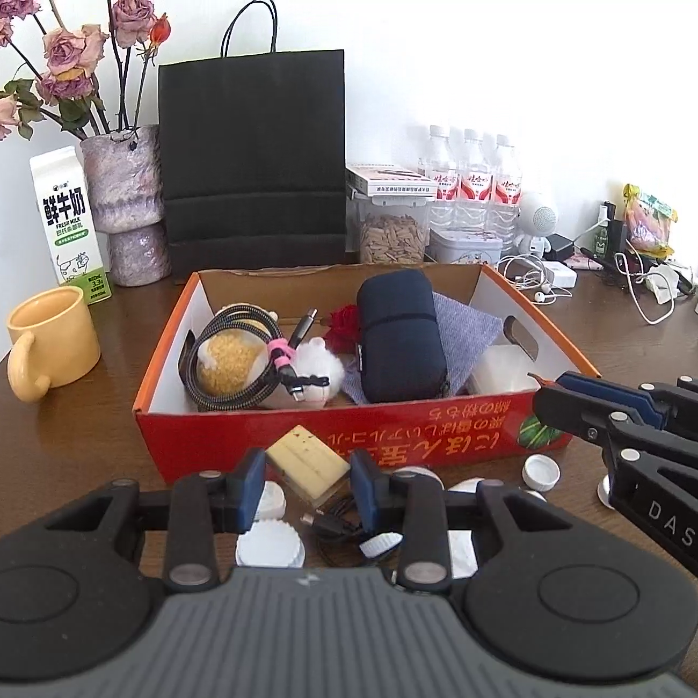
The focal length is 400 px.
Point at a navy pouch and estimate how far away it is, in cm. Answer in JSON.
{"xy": [402, 360], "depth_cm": 31.3}
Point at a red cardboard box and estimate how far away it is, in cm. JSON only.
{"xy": [465, 427], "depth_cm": 24.9}
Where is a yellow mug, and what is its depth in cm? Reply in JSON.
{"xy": [53, 335], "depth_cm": 33.6}
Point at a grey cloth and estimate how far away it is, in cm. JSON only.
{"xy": [467, 331], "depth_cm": 32.8}
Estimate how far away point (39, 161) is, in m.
0.406
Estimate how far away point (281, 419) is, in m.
0.230
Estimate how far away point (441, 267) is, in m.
0.424
